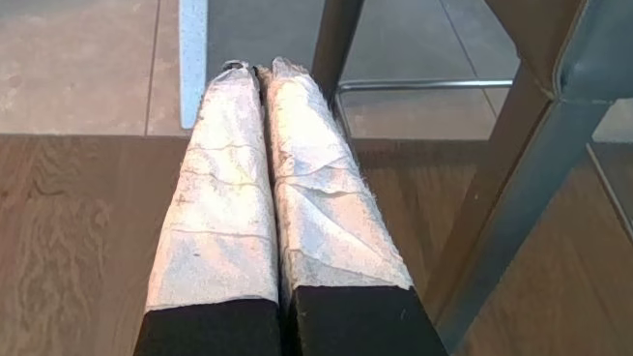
How far does the camera sit from the surface at (12, 74) in cm?
Answer:
104.7
Tell me how far into the scene the surface at (463, 47) sits, measured from the camera. [cm]
Answer:
127.7
How far would I have to move to get from the surface at (567, 135) to the surface at (440, 310) in a straight line in cm?
Answer:
21.2
Report the depth value at the surface at (429, 148). [cm]
Answer:
107.7
What is the depth value of the surface at (440, 310) in cm?
Answer:
55.1
Let me know the depth of the surface at (567, 135). [cm]
Answer:
39.1
What depth would a depth sensor at the camera report for the surface at (23, 229) in cm?
Answer:
85.0
